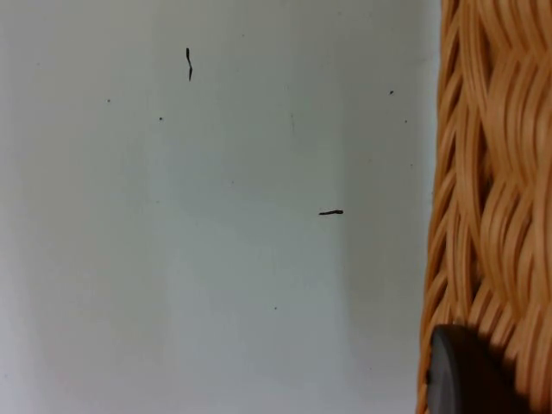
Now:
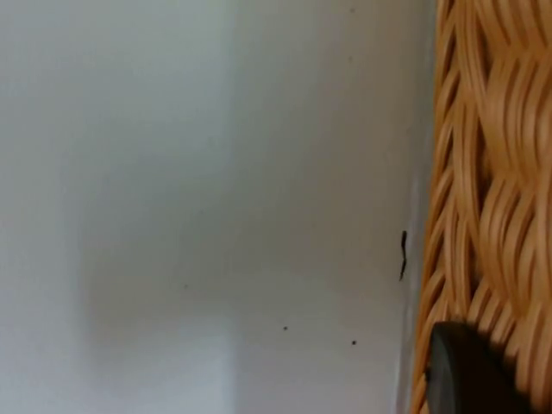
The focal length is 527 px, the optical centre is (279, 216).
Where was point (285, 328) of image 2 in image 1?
[110, 101]
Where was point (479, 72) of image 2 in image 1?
moved
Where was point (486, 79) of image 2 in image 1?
moved
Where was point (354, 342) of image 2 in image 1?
[162, 119]
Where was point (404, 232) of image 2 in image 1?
[186, 47]
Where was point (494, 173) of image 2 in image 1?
moved
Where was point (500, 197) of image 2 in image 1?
moved
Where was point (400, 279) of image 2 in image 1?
[188, 79]
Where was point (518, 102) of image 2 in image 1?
moved
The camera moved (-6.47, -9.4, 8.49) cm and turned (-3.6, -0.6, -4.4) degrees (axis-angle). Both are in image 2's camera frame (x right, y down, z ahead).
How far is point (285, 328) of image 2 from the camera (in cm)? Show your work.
Same point in image 1: (110, 101)
Lens distortion: small
With the camera's turn undone = (110, 101) rotated by (3.6, 0.6, 4.4) degrees = (124, 54)
Parallax in y = 54 - 328 = -274 px
Pixels from centre = 54 - 216 = -162 px
Depth = (focal length * move down - pixels from centre * move ahead) / parallax = (527 * (-9.4) - (-162) * 8.49) / (-274) = (-4953.8 - (-1375.38)) / (-274) = -3578.42 / (-274) = 13.1 cm
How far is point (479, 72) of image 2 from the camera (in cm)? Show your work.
Same point in image 1: it moved, so can't triangulate
Depth by eye ≈ 9.9 cm
